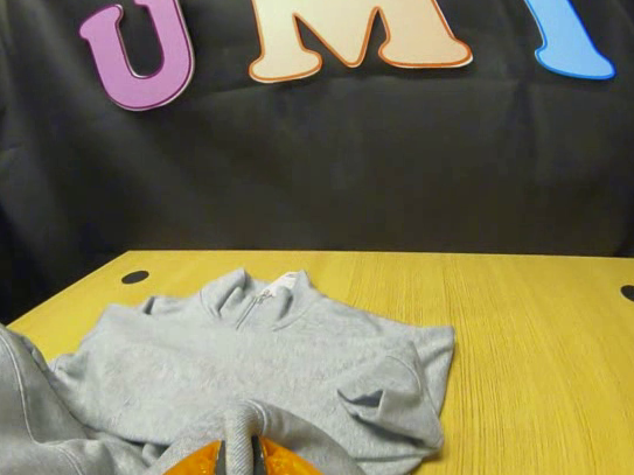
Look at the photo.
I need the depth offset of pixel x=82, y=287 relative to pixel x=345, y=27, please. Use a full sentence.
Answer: The extra depth of pixel x=82, y=287 over pixel x=345, y=27 is 0.117 m.
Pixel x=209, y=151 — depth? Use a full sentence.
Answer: Seen from the camera, pixel x=209, y=151 lies at a depth of 0.675 m.
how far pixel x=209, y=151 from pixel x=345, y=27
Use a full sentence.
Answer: The distance separating pixel x=209, y=151 and pixel x=345, y=27 is roughly 0.364 m.
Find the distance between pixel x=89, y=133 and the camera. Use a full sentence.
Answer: From the lens, pixel x=89, y=133 is about 0.709 m away.
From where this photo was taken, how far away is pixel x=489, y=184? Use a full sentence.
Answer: The estimated depth of pixel x=489, y=184 from the camera is 0.578 m.
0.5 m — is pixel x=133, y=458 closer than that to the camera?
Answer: yes
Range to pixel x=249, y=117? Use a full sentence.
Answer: The scene depth at pixel x=249, y=117 is 0.632 m.
